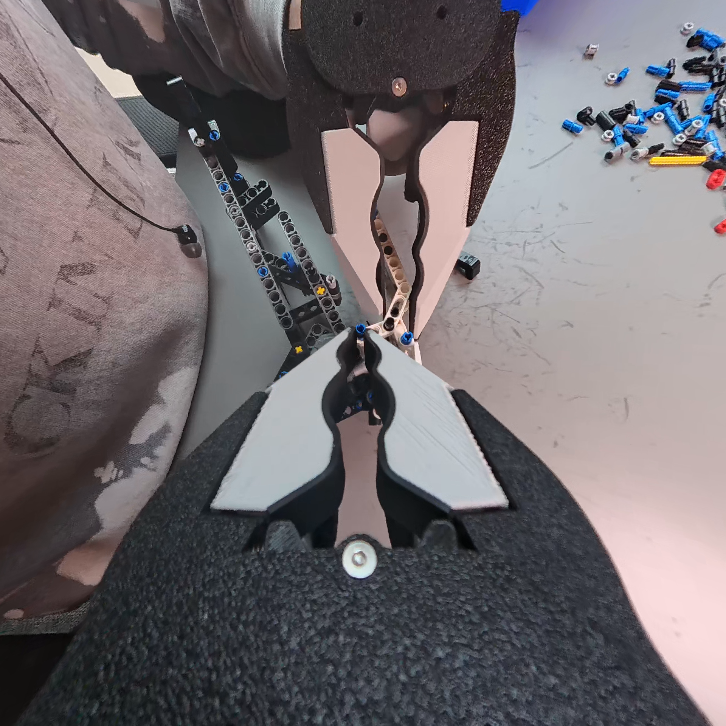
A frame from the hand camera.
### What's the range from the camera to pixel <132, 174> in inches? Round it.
7

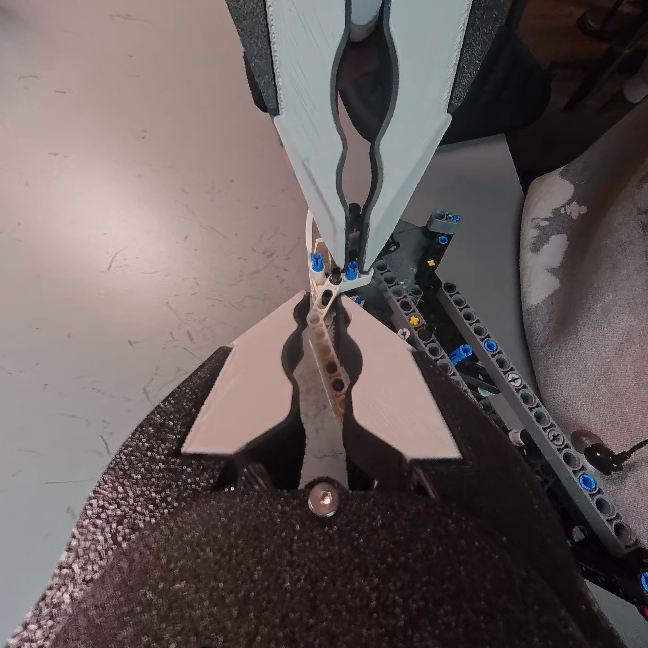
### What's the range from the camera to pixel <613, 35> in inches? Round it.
55

